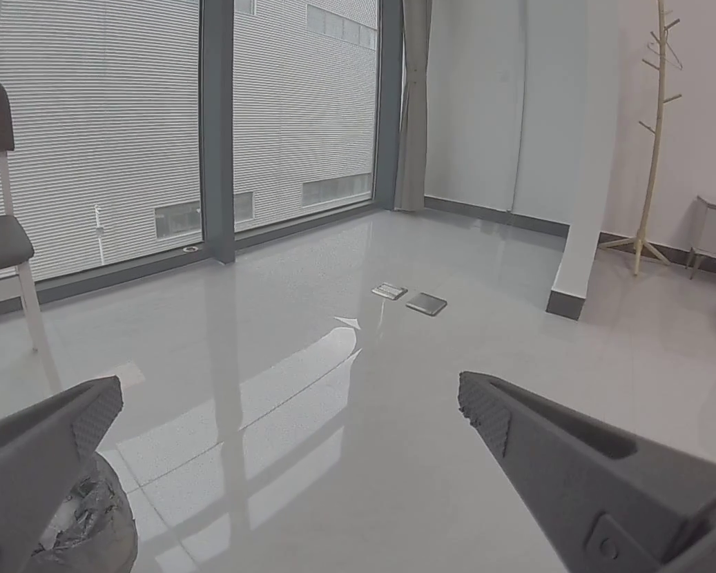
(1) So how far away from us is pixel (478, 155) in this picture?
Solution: 246.7cm
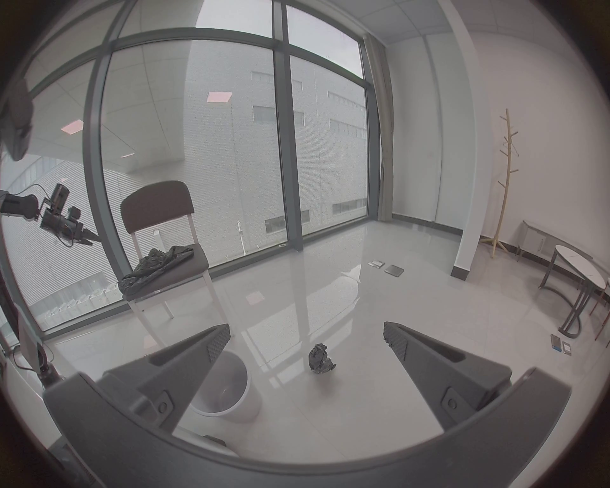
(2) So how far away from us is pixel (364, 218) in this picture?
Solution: 235.4cm
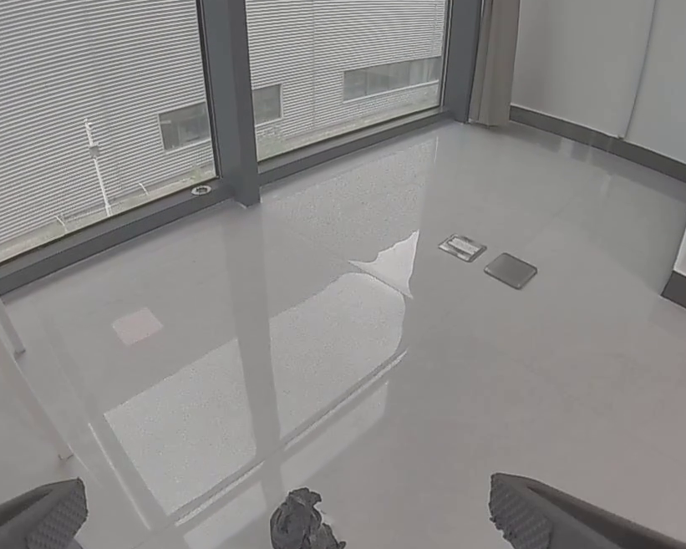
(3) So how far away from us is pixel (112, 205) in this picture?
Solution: 127.0cm
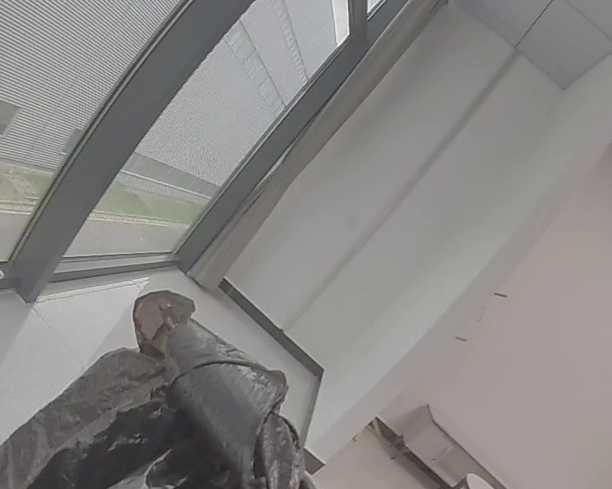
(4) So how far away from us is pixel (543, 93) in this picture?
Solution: 272.4cm
